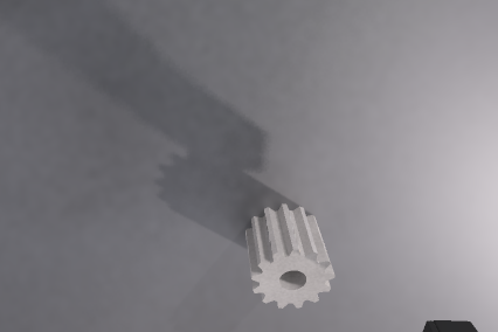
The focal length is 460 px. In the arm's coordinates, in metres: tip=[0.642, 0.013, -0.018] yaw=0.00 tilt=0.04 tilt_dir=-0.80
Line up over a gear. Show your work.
Gear: pixel (288, 253)
Spot straight below the gripper: (203, 241)
Error right in the image ≈ 0.021 m
Error up in the image ≈ 0.012 m (as if seen from straight overhead; perspective puts the point's pixel below the landing spot)
Image right, in the arm's axes = (cos(yaw), sin(yaw)) = (cos(0.00), sin(0.00)) = (1.000, 0.000)
Image up, in the arm's axes = (-sin(yaw), cos(yaw)) = (0.000, 1.000)
Move = error right × image right + error up × image up = 0.021 × (1.000, 0.000) + 0.012 × (0.000, 1.000) = (0.021, 0.012) m
Goal = tip + move = (0.642, 0.013) + (0.021, 0.012) = (0.663, 0.025) m
Distance to move = √(0.021² + 0.012²) = 0.024 m
Lined up to begin with (within 0.02 m)? 0.024 ≥ 0.02, so no
